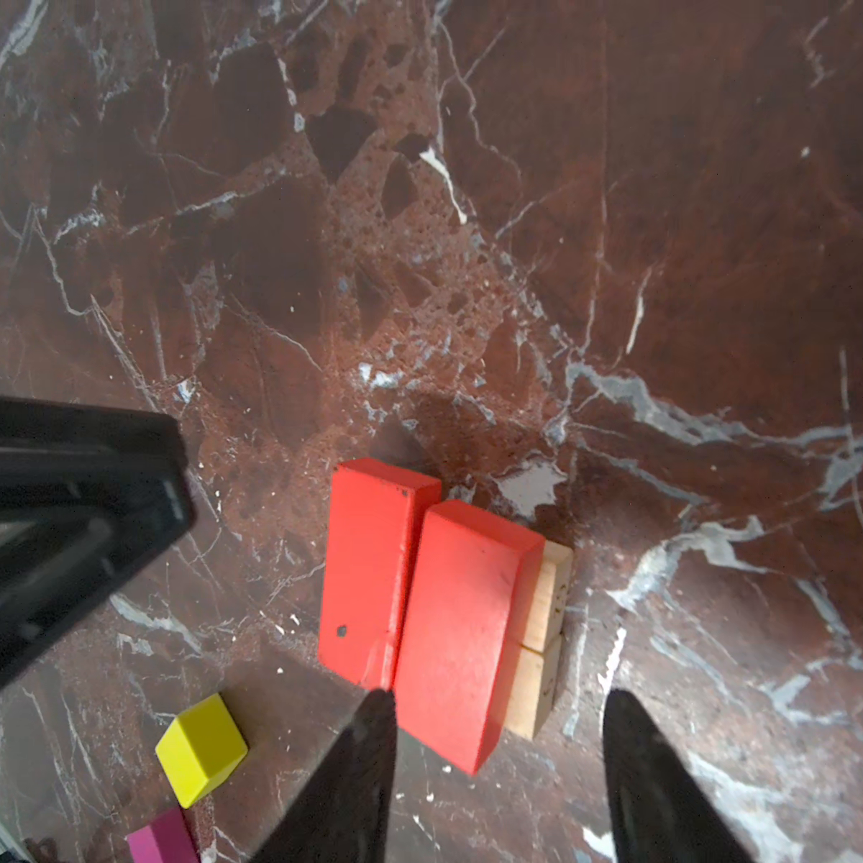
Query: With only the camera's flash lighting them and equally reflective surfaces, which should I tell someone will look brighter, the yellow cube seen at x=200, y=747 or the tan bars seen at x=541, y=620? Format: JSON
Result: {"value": "the tan bars"}
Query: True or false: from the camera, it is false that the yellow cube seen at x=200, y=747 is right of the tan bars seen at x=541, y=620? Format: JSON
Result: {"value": "true"}
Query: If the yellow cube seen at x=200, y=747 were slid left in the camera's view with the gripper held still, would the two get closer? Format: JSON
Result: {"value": "no"}
